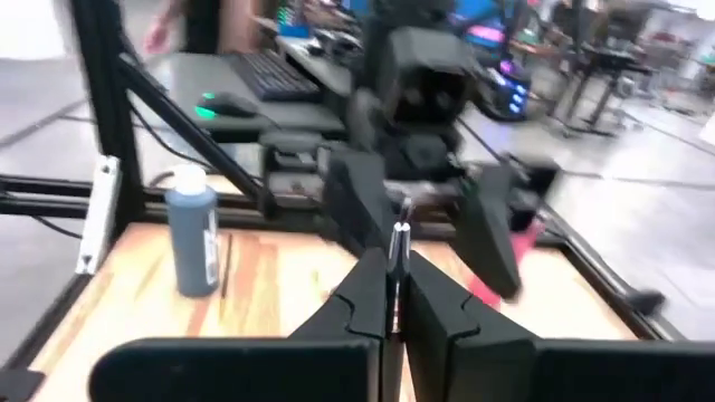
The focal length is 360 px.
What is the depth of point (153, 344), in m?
0.04
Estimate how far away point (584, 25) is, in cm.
378.5
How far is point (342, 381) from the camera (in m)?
0.04
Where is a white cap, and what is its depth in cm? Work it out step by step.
Pixel: (190, 174)
Edge pixels: (189, 164), (189, 194)
Span in pixels = 194 - 164 = 30 px
Physical span ≈ 3.3 cm
Depth = focal length × physical span / span in pixels = 360 × 3.3 / 30 = 39.6 cm
